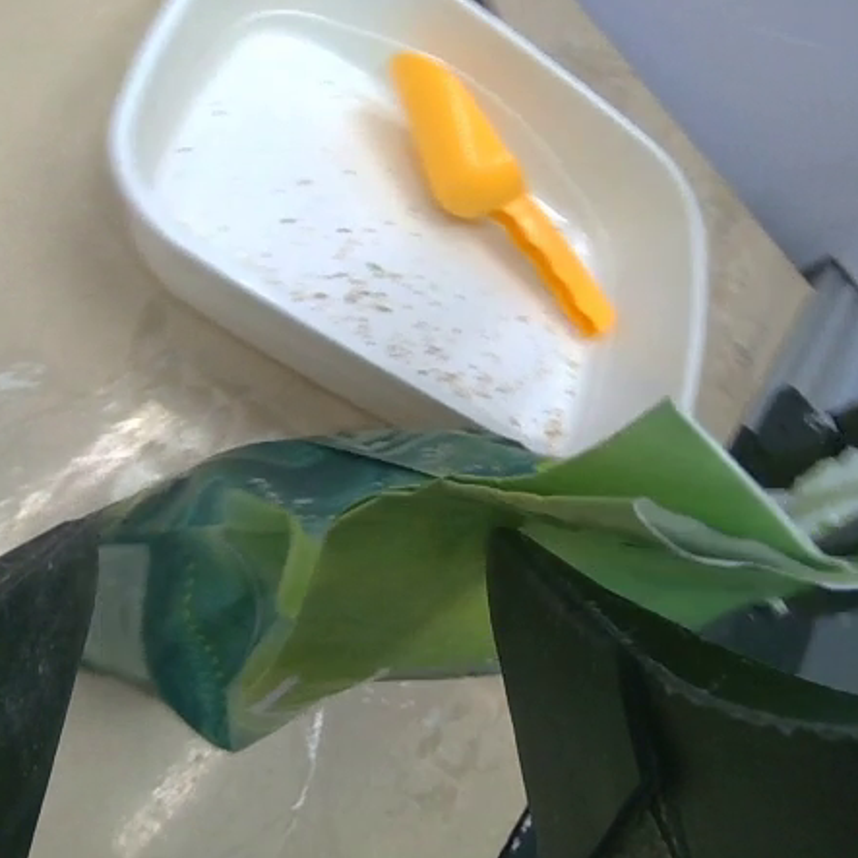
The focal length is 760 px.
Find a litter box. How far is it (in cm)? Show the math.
Location: (270, 179)
Edge pixels: (149, 31), (694, 394)
Apparent size = √((694 - 149)² + (394 - 31)²) = 655 px
Physical size ≈ 36.2 cm
Distance = focal length · physical size / apparent size = 760 · 36.2 / 655 = 42.0 cm
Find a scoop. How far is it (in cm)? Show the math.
Location: (477, 179)
Edge pixels: (465, 218), (524, 178)
Apparent size = √((524 - 465)² + (218 - 178)²) = 71 px
Physical size ≈ 4.5 cm
Distance = focal length · physical size / apparent size = 760 · 4.5 / 71 = 48.2 cm
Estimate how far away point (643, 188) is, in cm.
53.1
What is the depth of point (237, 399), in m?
0.408
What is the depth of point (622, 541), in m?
0.135
